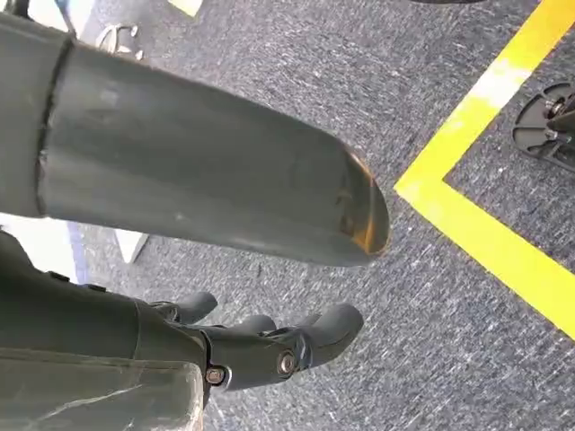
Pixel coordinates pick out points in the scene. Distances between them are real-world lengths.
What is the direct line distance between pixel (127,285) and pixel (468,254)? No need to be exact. 103 cm
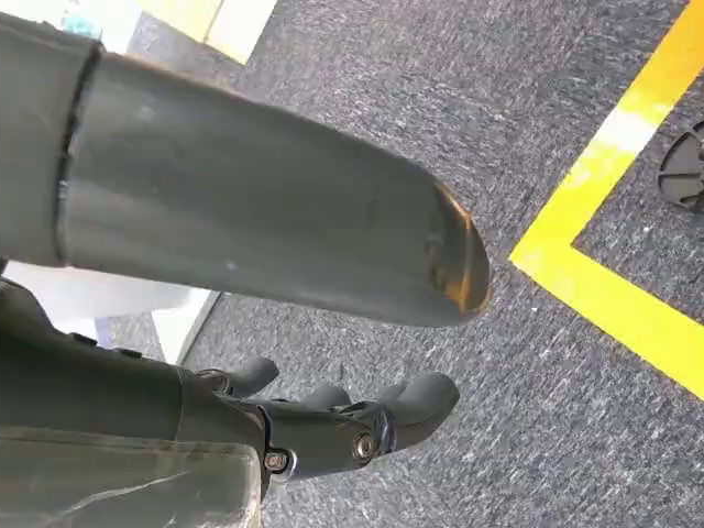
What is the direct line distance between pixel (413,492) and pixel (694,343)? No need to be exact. 41 cm
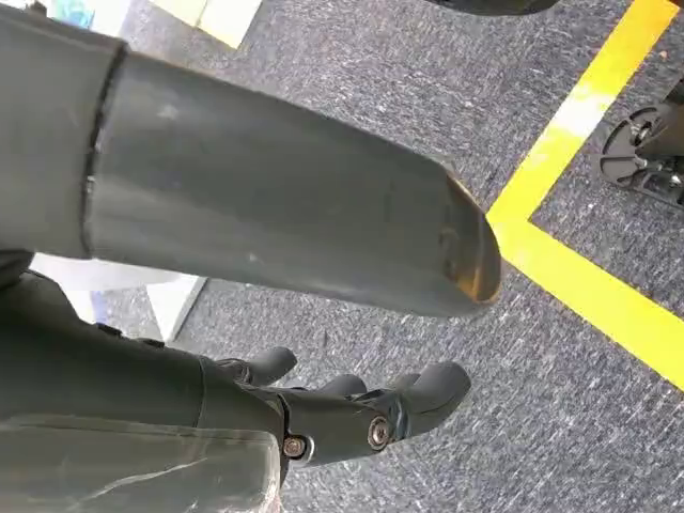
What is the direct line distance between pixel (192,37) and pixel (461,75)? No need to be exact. 126 cm
